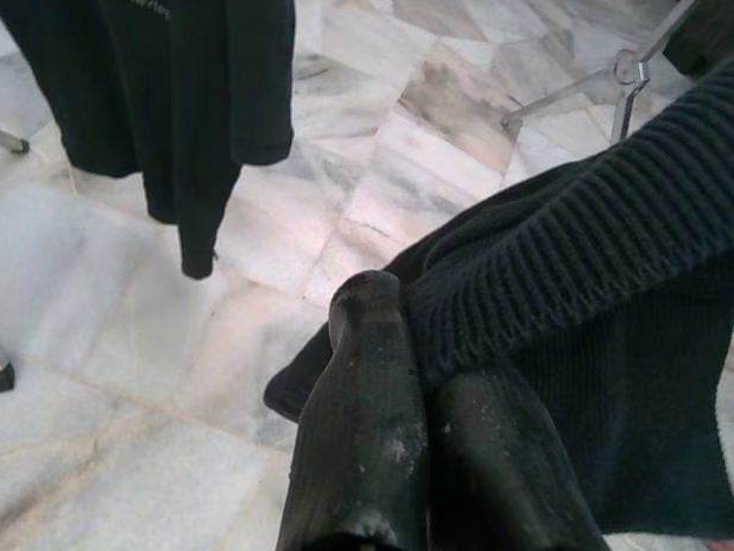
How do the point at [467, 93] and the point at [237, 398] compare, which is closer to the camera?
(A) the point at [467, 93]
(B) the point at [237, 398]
B
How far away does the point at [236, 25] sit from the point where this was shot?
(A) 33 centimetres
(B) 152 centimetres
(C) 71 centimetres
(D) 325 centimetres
A
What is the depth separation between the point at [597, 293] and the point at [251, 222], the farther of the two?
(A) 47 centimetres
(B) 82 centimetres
B
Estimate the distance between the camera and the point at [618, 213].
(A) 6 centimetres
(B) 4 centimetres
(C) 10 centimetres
A
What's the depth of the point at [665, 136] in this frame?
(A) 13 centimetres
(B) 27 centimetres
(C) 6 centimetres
C
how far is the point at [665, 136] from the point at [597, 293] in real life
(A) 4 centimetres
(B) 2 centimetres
B
